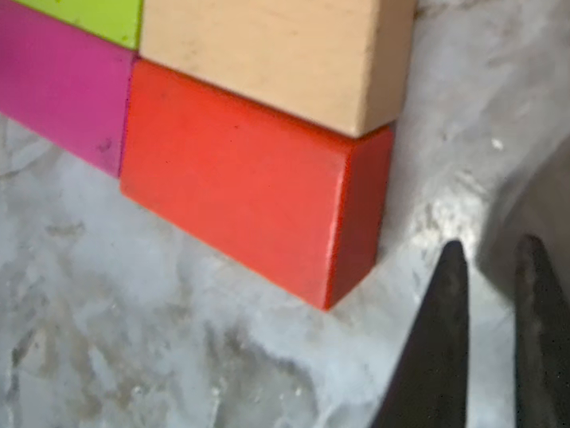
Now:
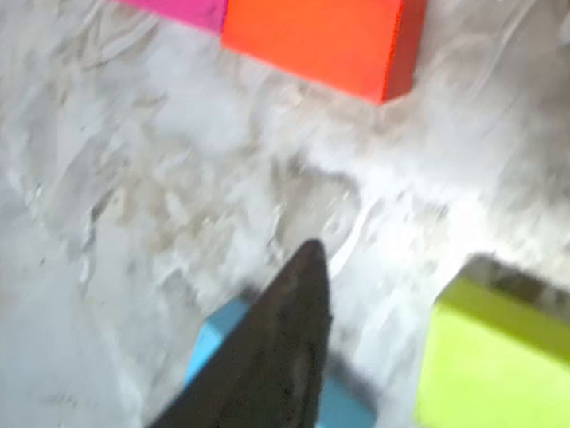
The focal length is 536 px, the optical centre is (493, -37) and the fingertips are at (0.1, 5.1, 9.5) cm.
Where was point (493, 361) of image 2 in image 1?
out of view
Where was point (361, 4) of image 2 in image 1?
[292, 160]
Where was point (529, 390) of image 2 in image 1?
out of view
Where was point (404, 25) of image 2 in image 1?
[352, 193]
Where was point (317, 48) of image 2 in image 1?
[237, 217]
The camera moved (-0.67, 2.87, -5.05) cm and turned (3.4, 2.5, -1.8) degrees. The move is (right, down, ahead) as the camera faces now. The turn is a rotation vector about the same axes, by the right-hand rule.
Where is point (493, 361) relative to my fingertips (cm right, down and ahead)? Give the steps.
In image 1: out of view, so can't triangulate
Estimated depth ≈ 12.8 cm
Right of the camera ≈ 0.0 cm
Down from the camera ≈ 8.9 cm
From the fingertips = (right, down, depth) − fingertips = (0.0, 8.9, 12.8) − (0.1, 5.1, 9.5) = (-0.1, 3.8, 3.3) cm
Between the fingers? no
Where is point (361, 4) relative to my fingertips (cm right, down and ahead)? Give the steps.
In image 1: (292, 160)
Lens distortion: small
With the camera's turn undone = (292, 160) rotated by (-3.4, -2.5, 1.8) degrees = (253, 194)
Shift in y = 194 − 4 = 190 px
Pixels from centre = 194 − (-37) = 231 px
Depth = (focal length × move down − pixels from centre × move ahead) ÷ shift = (536 × 2.87 − 231 × (-5.05)) ÷ 190 = (1538.32 − (-1166.55)) ÷ 190 = 2704.87 ÷ 190 = 14.2 cm
Right of the camera = (x − centre x) × depth ÷ focal length = (361 − 493) × 14.2 ÷ 536 = -3.5 cm
Down from the camera = (y − centre y) × depth ÷ focal length = (4 − (-37)) × 14.2 ÷ 536 = 1.1 cm
From the fingertips = (right, down, depth) − fingertips = (-3.5, 1.1, 14.2) − (0.1, 5.1, 9.5) = (-3.6, -4.0, 4.7) cm
Between the fingers? no
